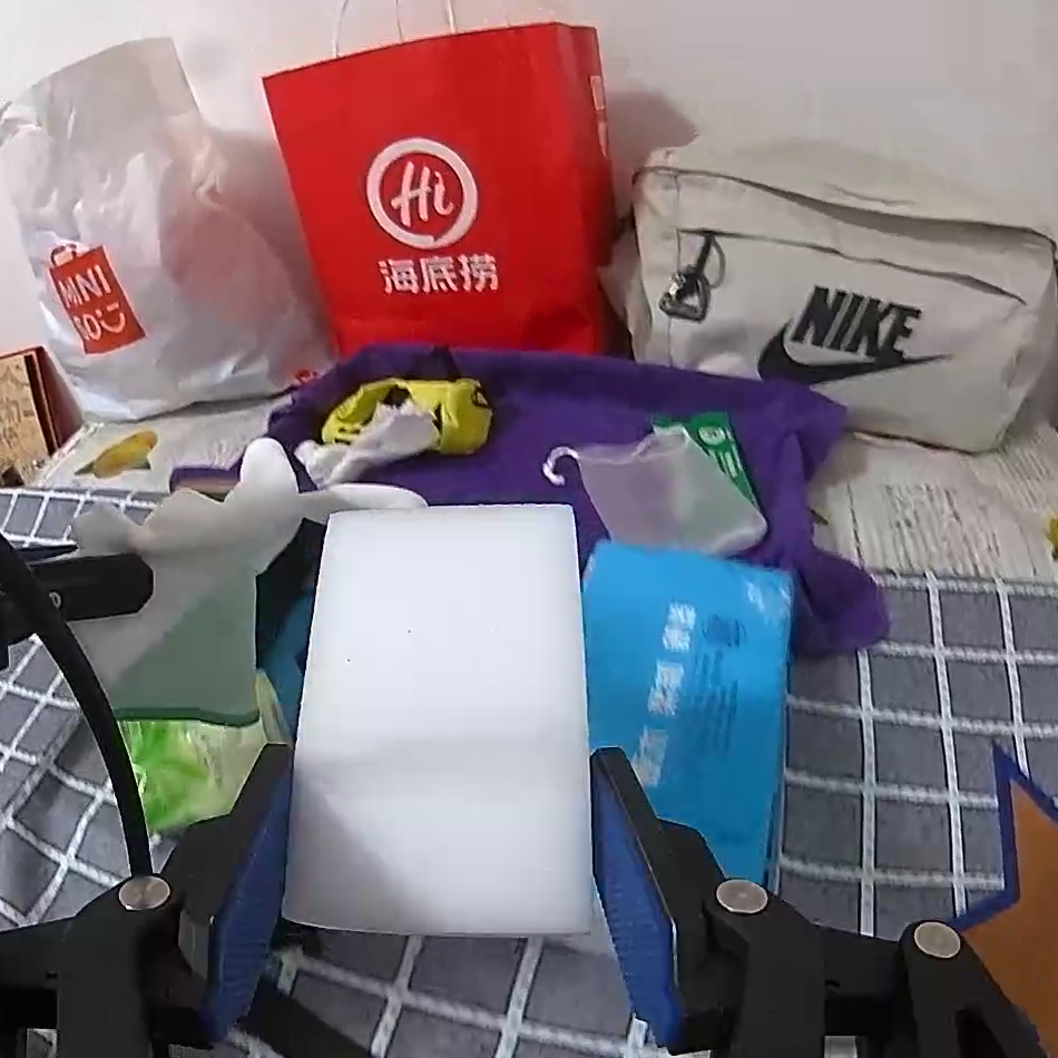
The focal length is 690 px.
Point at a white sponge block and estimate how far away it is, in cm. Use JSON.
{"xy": [439, 753], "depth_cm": 10.9}
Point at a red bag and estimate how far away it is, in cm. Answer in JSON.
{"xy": [444, 165], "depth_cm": 41.2}
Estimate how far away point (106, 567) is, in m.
0.19
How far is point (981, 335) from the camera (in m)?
0.34
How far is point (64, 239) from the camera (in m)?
0.44
